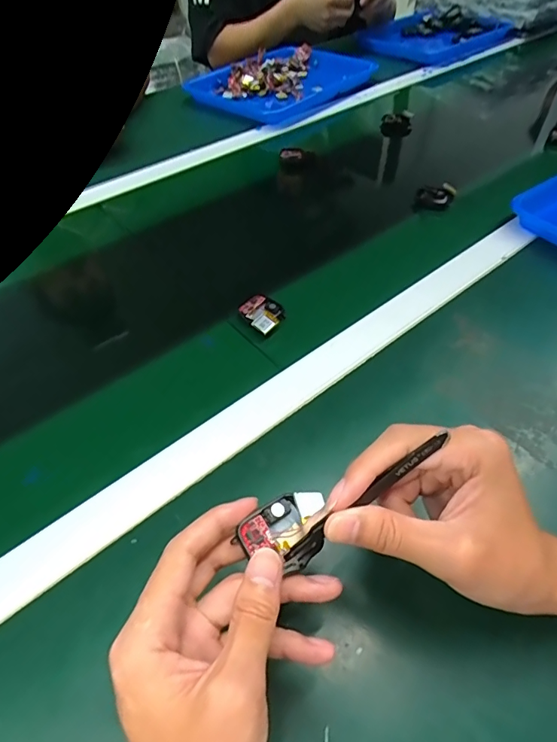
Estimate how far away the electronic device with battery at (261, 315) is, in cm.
45.7
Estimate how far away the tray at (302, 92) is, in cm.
88.0
